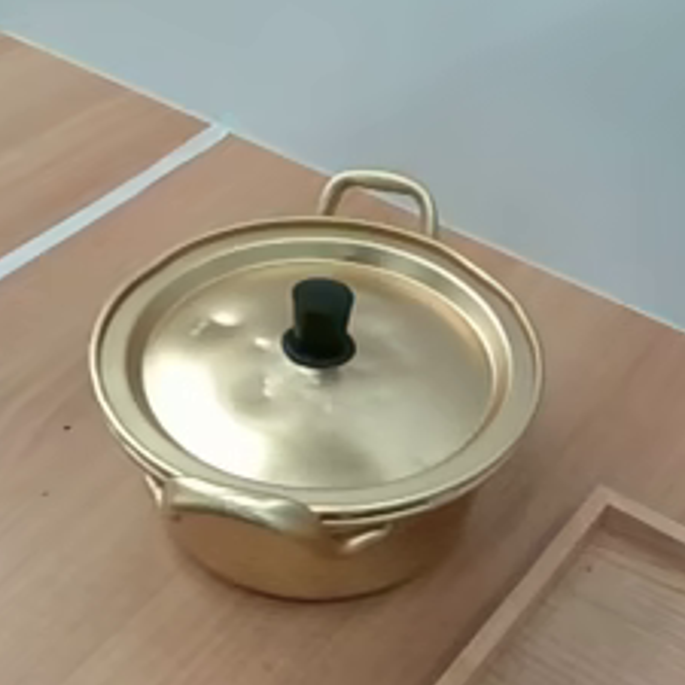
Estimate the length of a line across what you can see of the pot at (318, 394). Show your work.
Real span ≈ 16.5 cm
Edges: (238, 227), (428, 568)
Span in pixels = √((428 - 238)² + (568 - 227)²) = 390 px
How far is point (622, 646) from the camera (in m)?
0.45
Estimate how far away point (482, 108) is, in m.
0.58
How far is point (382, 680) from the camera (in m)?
0.44
